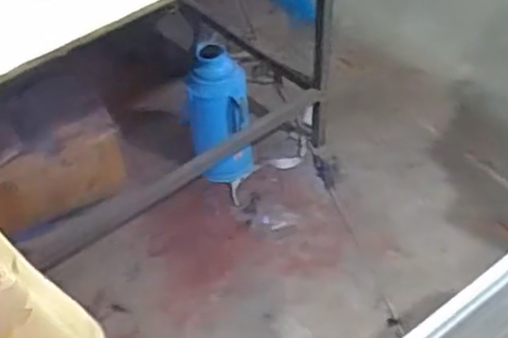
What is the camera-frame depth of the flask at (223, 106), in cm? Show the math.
Opposite edges: (212, 43), (224, 183)
Actual size across the view: about 36.9 cm
Apparent size = sqrt((224 - 212)^2 + (183 - 43)^2) = 141 px
Focal length: about 710 px
Depth = focal length * actual size / apparent size = 710 * 36.9 / 141 = 185.8 cm
